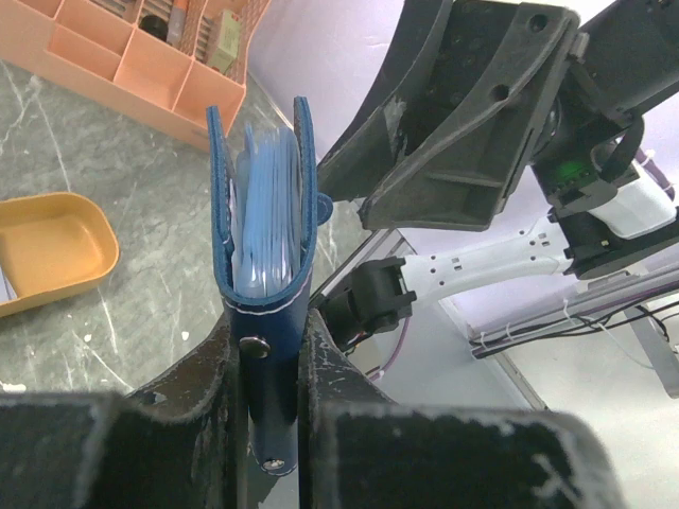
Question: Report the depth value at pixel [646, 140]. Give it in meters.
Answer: 0.685 m, roughly.

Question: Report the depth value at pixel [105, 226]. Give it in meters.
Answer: 0.471 m, roughly.

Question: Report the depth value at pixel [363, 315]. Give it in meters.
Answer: 0.585 m, roughly.

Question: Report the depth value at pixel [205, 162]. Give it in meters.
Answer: 0.657 m, roughly.

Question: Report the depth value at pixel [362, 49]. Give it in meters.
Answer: 0.765 m, roughly.

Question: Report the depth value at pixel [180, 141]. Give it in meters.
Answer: 0.643 m, roughly.

